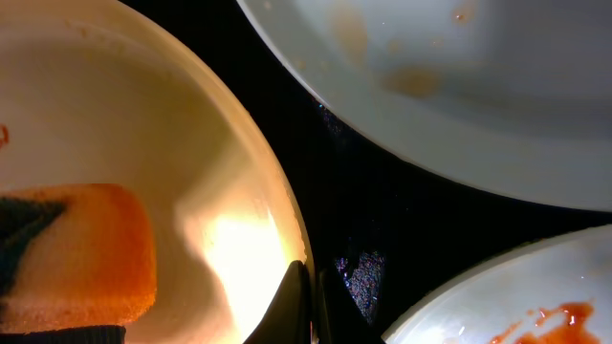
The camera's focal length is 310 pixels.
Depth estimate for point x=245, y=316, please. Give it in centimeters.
11.2 centimeters
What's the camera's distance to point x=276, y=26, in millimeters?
85 millimeters
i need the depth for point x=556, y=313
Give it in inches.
3.3 inches
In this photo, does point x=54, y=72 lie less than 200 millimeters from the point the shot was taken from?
yes
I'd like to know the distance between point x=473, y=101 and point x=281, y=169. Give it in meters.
0.057 meters
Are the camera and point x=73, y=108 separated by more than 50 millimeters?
yes
